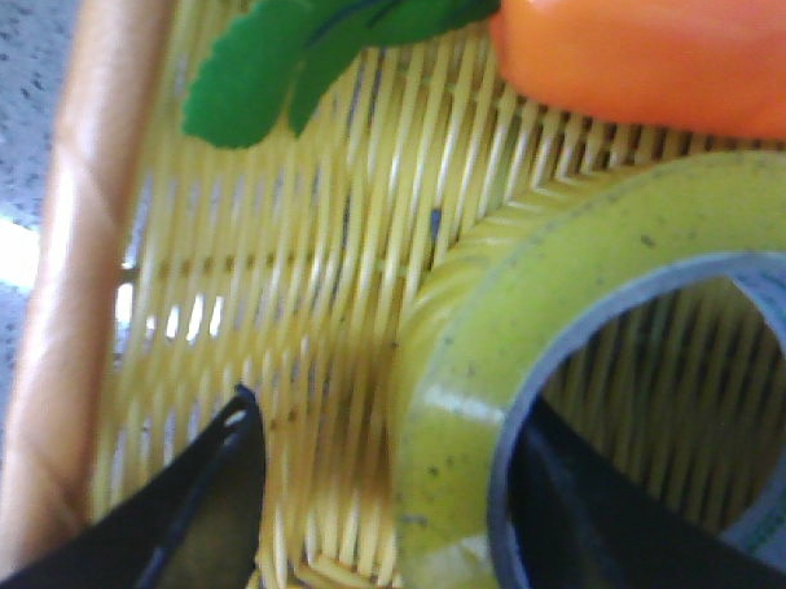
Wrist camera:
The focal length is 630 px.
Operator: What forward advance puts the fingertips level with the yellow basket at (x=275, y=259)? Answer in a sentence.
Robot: Looking down the gripper's axis, the fingertips are behind the yellow basket at (x=275, y=259) by 2.6 cm.
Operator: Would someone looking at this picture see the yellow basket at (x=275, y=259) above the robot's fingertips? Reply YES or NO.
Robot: YES.
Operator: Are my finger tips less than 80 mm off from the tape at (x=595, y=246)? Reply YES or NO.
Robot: YES.
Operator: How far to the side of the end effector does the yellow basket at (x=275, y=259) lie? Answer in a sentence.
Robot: Relative to the jaws, the side-to-side position of the yellow basket at (x=275, y=259) is 2.2 cm to the left.
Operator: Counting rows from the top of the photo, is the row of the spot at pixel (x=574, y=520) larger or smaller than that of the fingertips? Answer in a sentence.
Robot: The row number is larger for the spot at pixel (x=574, y=520).
